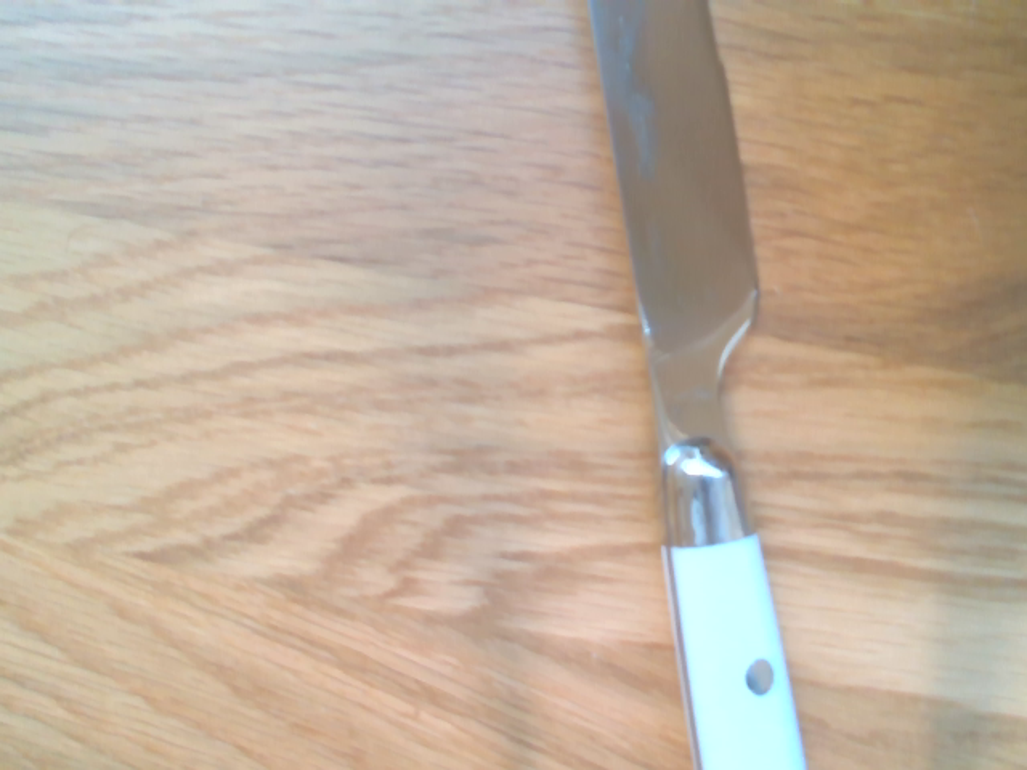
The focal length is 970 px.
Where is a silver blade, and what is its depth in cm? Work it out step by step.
Position in the image: (665, 87)
Opposite edges: (620, 179), (738, 159)
Apparent span = √((738 - 620)² + (179 - 159)²) = 120 px
Actual span ≈ 1.7 cm
Distance from the camera = focal length × actual span / apparent span = 970 × 1.7 / 120 = 13.7 cm
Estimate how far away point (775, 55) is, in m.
0.137
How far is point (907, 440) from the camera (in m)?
0.138
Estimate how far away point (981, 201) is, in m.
0.136
